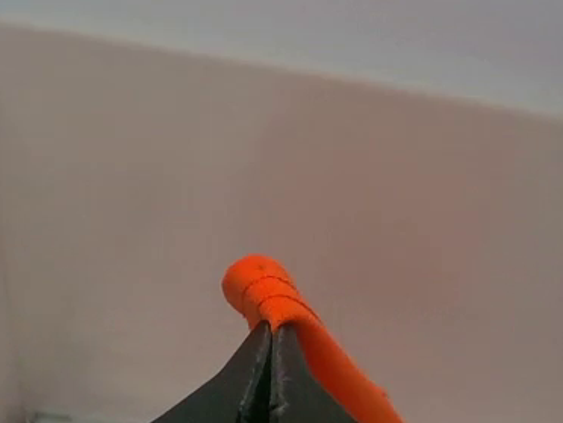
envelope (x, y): Can't see any envelope.
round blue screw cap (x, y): No round blue screw cap visible.
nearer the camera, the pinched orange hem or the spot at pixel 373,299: The pinched orange hem.
